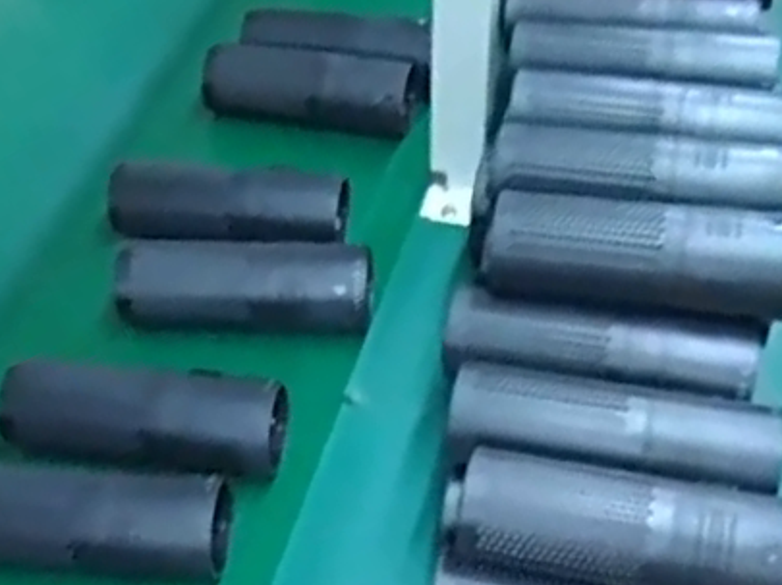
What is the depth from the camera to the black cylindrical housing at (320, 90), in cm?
86.7
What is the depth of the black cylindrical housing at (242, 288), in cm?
73.1
